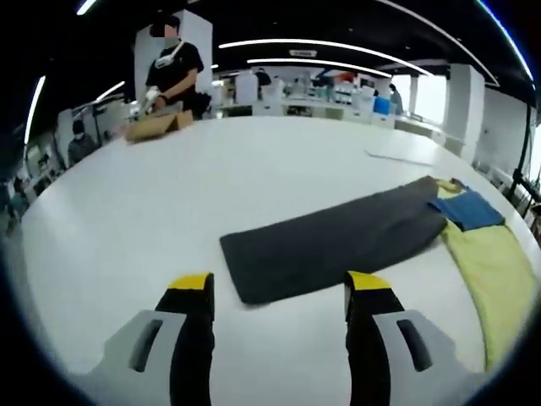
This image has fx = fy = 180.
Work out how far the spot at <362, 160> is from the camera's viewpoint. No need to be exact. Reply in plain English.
Roughly 40 centimeters from the viewpoint.

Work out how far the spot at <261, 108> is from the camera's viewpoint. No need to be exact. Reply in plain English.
Roughly 207 centimeters.

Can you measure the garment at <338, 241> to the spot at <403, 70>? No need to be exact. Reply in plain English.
Close to 705 centimeters.

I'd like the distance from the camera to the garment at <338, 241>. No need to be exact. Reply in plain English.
19 centimeters.

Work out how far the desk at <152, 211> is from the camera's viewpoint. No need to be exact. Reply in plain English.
Approximately 23 centimeters.

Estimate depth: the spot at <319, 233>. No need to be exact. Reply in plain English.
Depth: 20 centimeters.

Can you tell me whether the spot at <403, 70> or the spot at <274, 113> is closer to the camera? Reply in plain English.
The spot at <274, 113> is closer to the camera.

